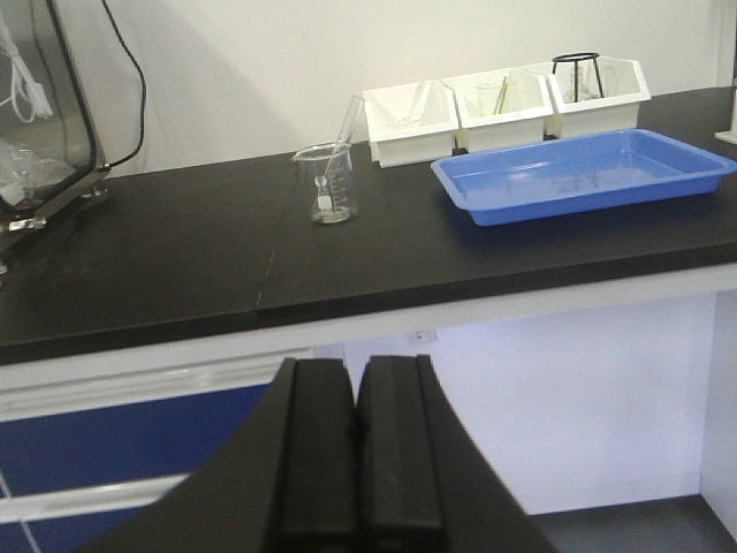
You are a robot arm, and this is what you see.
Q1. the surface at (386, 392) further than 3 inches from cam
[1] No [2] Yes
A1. 2

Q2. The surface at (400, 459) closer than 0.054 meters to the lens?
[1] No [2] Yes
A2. 1

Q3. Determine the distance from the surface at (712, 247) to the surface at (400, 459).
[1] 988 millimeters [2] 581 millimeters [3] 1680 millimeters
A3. 2

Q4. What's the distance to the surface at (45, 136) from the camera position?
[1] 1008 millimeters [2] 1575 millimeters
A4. 1

